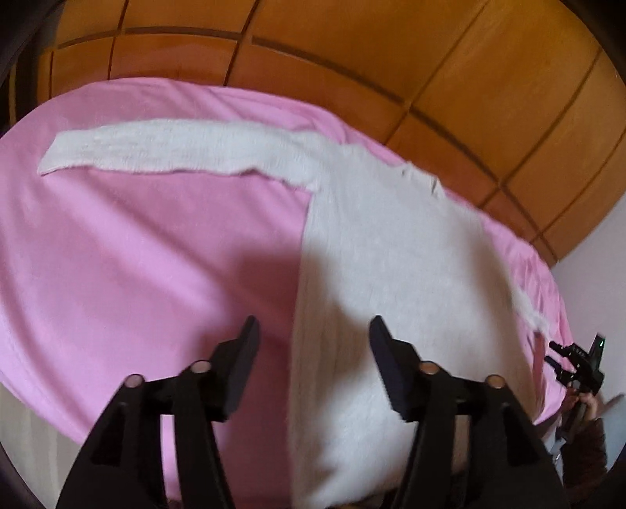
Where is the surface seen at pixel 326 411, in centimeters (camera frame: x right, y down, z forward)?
(0.9, 10.5, 14.4)

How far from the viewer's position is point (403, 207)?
33.7 centimetres

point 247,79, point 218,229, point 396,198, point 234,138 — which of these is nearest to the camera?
point 218,229

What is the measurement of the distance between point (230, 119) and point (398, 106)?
14.65 inches

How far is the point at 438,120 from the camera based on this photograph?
45.1 centimetres

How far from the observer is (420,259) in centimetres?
28.4

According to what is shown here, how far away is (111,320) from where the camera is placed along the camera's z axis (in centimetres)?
12.2

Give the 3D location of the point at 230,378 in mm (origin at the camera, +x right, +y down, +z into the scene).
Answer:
(-29, 40, 71)

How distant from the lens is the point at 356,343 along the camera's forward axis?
0.600 ft

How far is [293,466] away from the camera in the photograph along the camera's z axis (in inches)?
4.63

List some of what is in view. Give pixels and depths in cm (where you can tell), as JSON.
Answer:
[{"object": "white knitted garment", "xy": [384, 250], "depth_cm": 26.3}, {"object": "orange wooden panelled headboard", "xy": [391, 58]}, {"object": "pink bedsheet", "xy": [148, 243], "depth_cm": 16.5}]

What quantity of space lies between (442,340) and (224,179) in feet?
1.008

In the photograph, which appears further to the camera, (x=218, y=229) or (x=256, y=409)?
(x=218, y=229)

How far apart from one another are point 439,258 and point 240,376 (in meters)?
0.308

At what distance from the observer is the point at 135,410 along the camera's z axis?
4.7cm

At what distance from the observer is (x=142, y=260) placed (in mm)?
157

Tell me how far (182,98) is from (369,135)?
1.397ft

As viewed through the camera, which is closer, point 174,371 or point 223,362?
point 223,362
